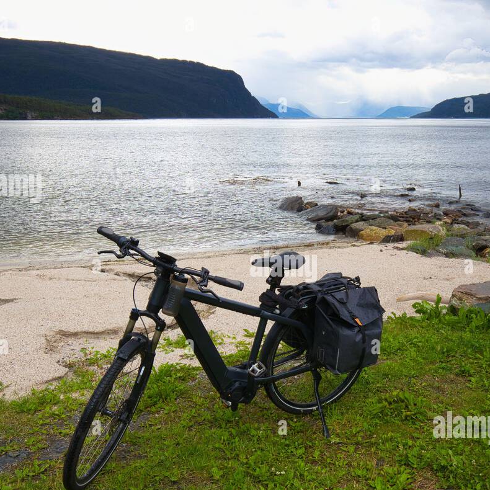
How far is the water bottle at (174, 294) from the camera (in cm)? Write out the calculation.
Edges: (182, 275), (168, 316)
True size ≈ 35.7 cm
Size in pixels = √((182 − 168)² + (316 − 275)²) = 43 px
Focal length ≈ 530 px
Distance from the camera = focal length × true size / size in pixels = 530 × 35.7 / 43 = 440.0 cm
